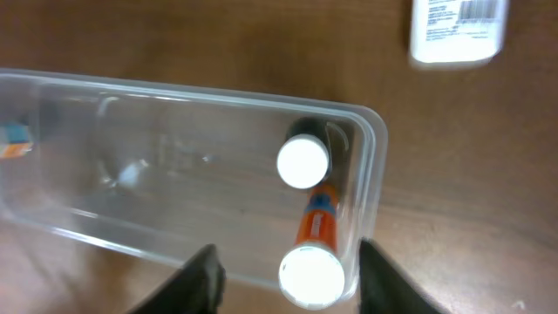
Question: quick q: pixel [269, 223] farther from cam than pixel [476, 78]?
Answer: yes

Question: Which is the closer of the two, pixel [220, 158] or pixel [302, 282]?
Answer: pixel [302, 282]

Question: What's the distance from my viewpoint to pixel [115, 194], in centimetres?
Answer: 34.4

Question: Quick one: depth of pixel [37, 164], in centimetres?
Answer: 36.6

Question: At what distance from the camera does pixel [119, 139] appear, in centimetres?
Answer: 33.0

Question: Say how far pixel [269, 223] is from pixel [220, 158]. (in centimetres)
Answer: 8.8

